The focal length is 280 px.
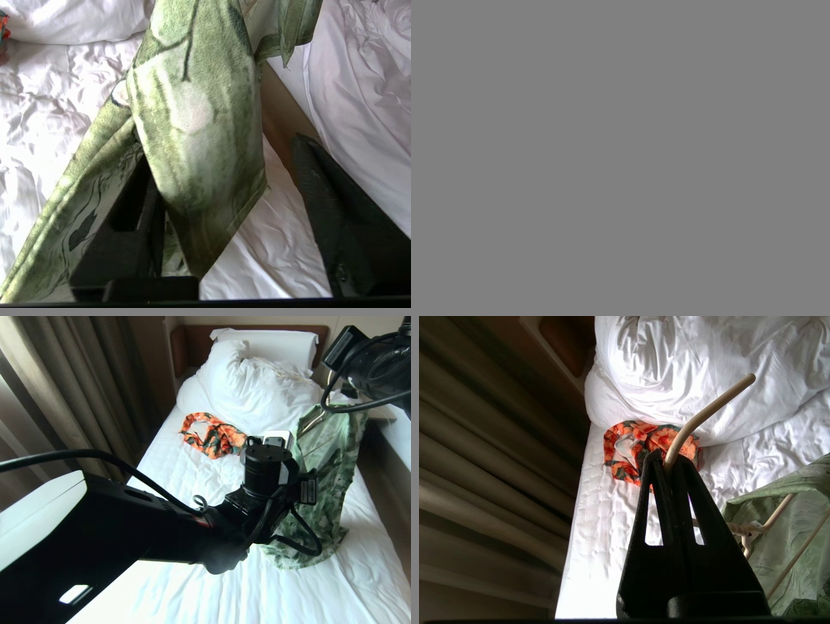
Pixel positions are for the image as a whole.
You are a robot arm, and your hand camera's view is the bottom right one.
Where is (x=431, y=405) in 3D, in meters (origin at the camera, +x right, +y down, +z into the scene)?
(-0.937, -0.314, 1.410)

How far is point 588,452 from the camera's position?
51.02 inches

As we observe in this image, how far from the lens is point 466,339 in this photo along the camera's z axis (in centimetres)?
163.9

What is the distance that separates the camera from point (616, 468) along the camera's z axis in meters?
1.08

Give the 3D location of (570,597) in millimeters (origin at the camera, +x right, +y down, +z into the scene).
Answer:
(-170, 408, 896)

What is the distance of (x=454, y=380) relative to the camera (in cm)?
154.5

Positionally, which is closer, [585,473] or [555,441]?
[585,473]

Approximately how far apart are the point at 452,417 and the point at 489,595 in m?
0.95

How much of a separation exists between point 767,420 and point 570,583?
2.680ft

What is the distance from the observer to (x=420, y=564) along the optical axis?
52.17 inches

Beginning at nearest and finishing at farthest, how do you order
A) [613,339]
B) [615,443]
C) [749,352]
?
[749,352] < [613,339] < [615,443]

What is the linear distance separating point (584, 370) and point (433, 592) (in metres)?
1.29

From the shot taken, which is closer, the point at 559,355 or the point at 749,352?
the point at 749,352

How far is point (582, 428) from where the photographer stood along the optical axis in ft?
7.11

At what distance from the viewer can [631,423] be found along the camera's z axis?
3.404 feet

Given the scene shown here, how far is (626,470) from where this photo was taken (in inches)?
40.75

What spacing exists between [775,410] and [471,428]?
58.04 inches

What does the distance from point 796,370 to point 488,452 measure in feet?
4.77

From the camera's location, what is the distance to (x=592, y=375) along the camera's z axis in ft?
4.00

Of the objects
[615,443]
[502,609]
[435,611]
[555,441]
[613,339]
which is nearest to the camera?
[613,339]

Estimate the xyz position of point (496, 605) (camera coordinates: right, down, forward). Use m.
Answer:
(-0.679, 0.720, 1.516)

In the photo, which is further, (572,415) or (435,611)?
(572,415)

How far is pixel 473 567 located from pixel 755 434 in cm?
148.4
